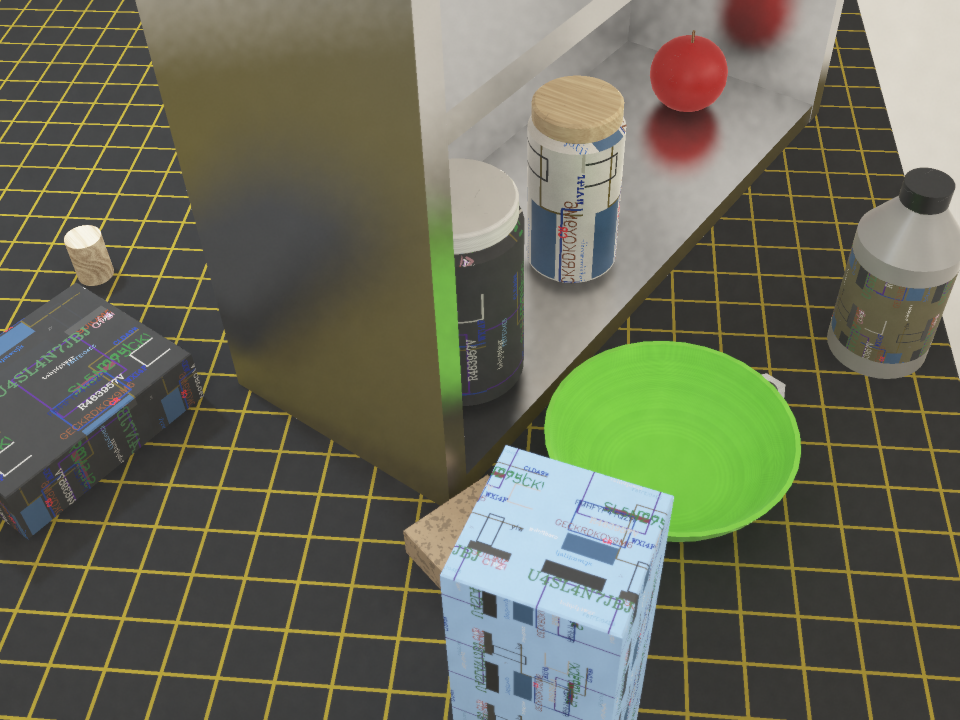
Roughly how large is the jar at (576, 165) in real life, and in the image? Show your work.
Actual size ≈ 14.3 cm
Edges: (576, 76), (576, 282)
Size in the image = 282 − 76 = 206 px
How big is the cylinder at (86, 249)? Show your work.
Actual size ≈ 4.4 cm
Edges: (79, 227), (99, 284)
Size in the image = √((99 − 79)² + (284 − 227)²) = 60 px
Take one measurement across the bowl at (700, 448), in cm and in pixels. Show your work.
Actual size ≈ 15.0 cm
Edges: (581, 364), (777, 502)
Size in the image = √((777 − 581)² + (502 − 364)²) = 240 px
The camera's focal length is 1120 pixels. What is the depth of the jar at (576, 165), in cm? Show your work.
Depth = focal length × actual size / size in the image = 1120 × 14.3 / 206 = 77.7 cm
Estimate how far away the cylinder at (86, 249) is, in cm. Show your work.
Depth = focal length × actual size / size in the image = 1120 × 4.4 / 60 = 82.1 cm
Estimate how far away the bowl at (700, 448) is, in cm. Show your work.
Depth = focal length × actual size / size in the image = 1120 × 15.0 / 240 = 70.0 cm
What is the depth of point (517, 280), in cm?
67.0
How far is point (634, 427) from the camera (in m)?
0.729
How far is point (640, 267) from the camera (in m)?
0.817
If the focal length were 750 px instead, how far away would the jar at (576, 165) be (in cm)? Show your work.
Depth = focal length × actual size / size in the image = 750 × 14.3 / 206 = 52.1 cm
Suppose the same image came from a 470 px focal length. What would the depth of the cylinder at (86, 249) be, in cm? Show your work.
Depth = focal length × actual size / size in the image = 470 × 4.4 / 60 = 34.5 cm
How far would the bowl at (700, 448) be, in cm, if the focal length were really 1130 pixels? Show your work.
Depth = focal length × actual size / size in the image = 1130 × 15.0 / 240 = 70.6 cm
